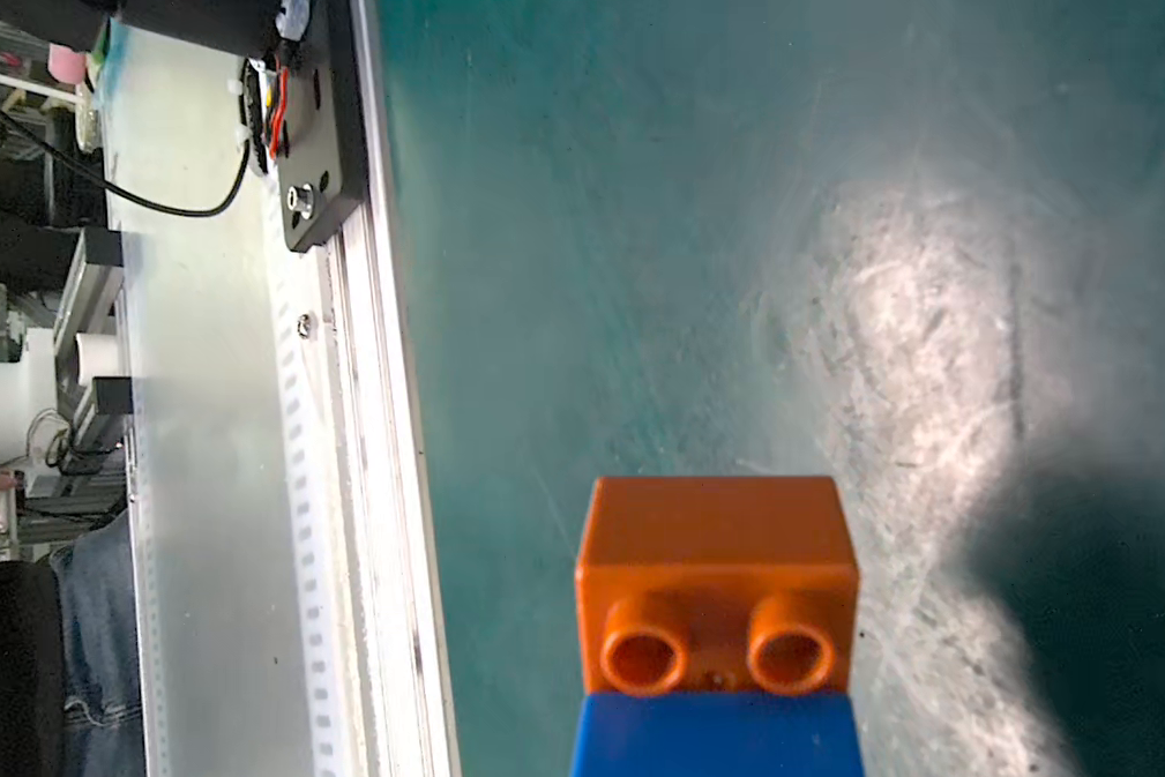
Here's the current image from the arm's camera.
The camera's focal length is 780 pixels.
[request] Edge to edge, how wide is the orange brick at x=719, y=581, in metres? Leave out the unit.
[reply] 0.031
